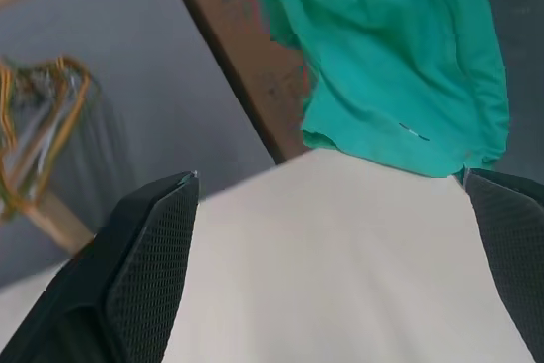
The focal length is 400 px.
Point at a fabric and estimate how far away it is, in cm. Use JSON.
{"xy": [393, 28], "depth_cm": 44.1}
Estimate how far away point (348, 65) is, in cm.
47.0
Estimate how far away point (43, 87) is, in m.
0.527
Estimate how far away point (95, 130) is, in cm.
64.5
